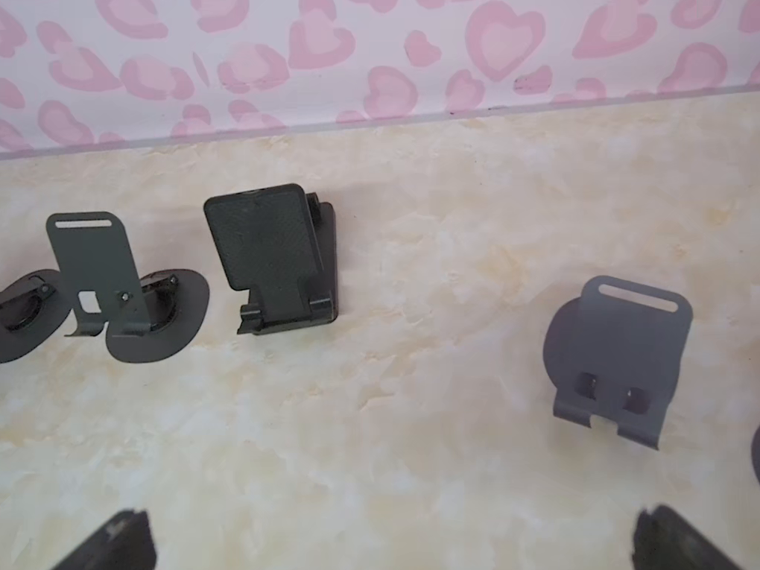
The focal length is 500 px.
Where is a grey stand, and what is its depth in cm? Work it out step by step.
Location: (613, 345)
Opposite edges: (594, 416), (634, 283)
Apparent size = sqrt((634 - 594)^2 + (416 - 283)^2) = 139 px
True size ≈ 7.7 cm
Depth = focal length * true size / apparent size = 500 * 7.7 / 139 = 27.7 cm
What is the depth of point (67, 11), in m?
0.479
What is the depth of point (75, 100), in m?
0.552
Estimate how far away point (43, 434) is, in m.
0.358
